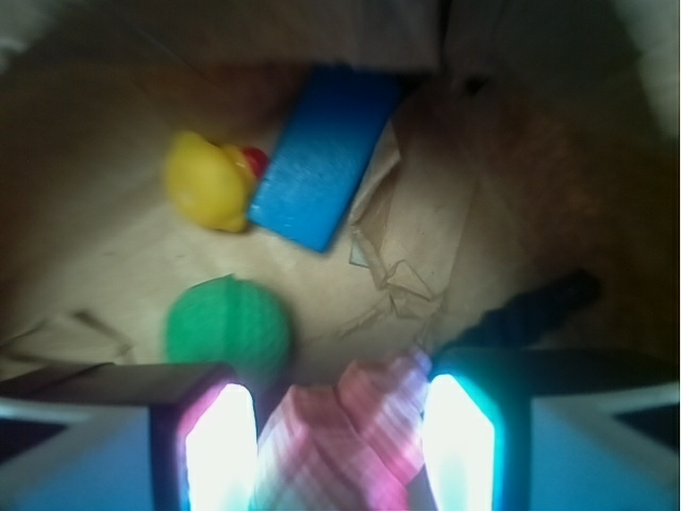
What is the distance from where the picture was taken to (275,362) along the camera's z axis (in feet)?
0.358

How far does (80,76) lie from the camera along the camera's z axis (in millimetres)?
94

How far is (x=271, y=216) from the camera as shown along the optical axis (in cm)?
12.2

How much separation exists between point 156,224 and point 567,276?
0.156m

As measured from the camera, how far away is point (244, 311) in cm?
10.3

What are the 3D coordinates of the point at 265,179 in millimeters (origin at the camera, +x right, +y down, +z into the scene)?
(-20, -28, 122)

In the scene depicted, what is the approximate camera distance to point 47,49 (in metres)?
0.075

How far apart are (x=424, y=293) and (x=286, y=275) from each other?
0.173 ft

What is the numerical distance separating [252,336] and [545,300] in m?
0.102

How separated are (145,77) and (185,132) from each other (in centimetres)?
2.2

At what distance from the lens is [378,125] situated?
0.119m

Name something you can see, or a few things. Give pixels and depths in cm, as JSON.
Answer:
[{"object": "green ball", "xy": [229, 333], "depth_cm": 10.1}]

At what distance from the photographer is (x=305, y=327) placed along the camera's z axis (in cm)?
13.5

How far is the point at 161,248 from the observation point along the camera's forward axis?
13.7 centimetres

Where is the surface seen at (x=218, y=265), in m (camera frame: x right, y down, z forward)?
(-0.041, 0.002, 0.137)
